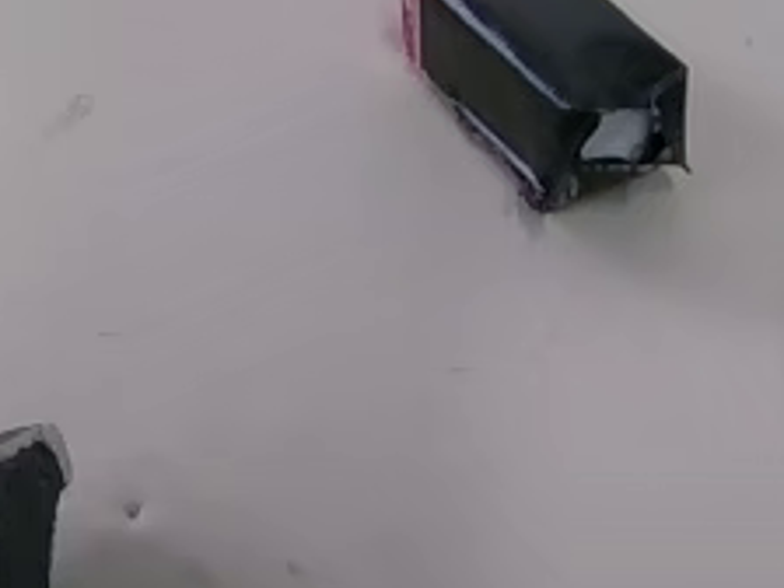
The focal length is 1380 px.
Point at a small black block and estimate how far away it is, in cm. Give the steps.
Pixel: (547, 64)
Edges: (470, 132), (619, 9)
Size in pixels = √((619 − 470)² + (132 − 9)²) = 193 px
Real size ≈ 1.8 cm
Distance = focal length × real size ÷ size in pixels = 1380 × 1.8 ÷ 193 = 12.9 cm
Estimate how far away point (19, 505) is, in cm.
8.9
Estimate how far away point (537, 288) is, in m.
0.128
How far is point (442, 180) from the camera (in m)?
0.138
